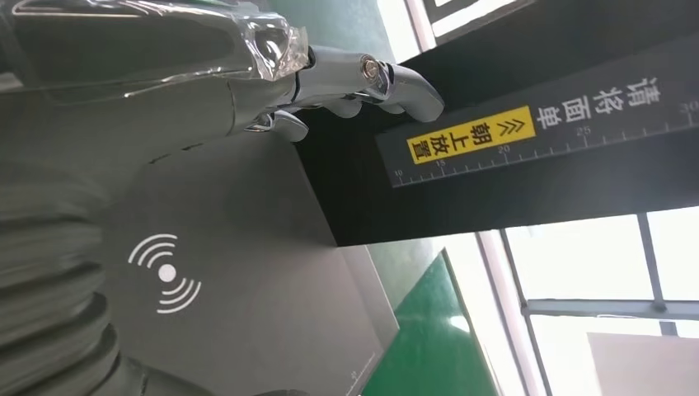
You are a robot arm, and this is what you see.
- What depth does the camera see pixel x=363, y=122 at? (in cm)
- 32.4 cm.
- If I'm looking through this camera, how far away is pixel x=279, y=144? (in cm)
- 37.1 cm.
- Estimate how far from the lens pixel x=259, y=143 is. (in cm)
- 35.0 cm.
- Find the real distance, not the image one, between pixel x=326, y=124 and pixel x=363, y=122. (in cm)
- 4.1 cm.
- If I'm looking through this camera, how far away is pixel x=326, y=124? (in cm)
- 34.6 cm.
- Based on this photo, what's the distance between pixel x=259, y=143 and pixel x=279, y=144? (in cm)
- 2.7 cm.
